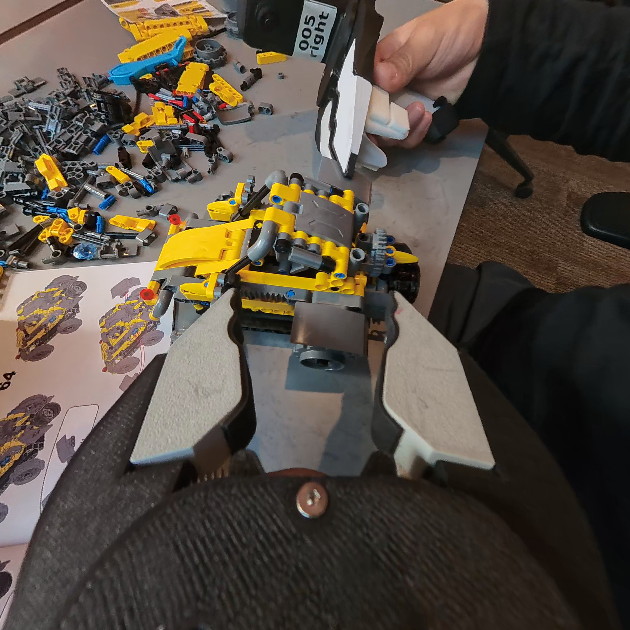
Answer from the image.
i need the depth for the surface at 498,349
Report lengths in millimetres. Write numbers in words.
two hundred seventy-five millimetres
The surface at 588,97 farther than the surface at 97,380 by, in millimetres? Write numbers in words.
fifty-four millimetres
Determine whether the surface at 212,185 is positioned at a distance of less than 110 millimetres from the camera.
no
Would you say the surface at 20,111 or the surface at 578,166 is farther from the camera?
the surface at 578,166
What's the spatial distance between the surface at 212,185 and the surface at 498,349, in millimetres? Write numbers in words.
three hundred thirty-three millimetres
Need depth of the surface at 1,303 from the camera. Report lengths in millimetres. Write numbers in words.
one hundred ninety-nine millimetres
